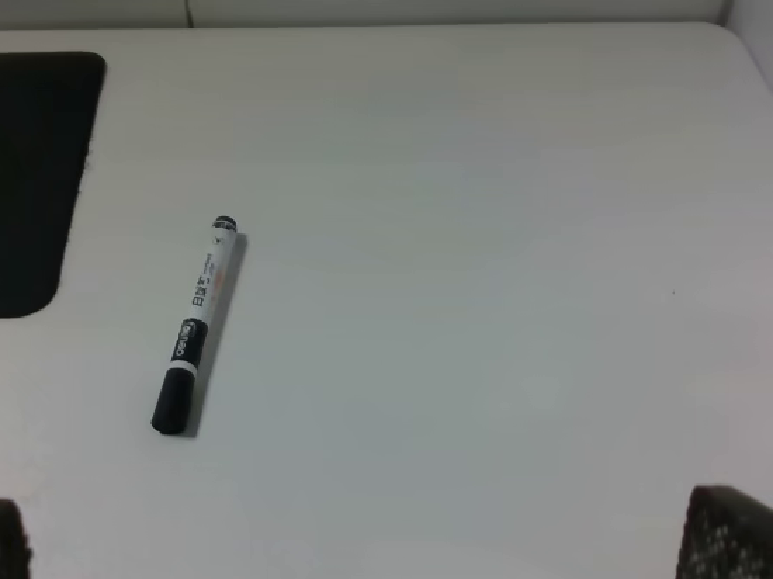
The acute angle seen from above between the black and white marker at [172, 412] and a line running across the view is 84°.
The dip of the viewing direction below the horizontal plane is 49°.
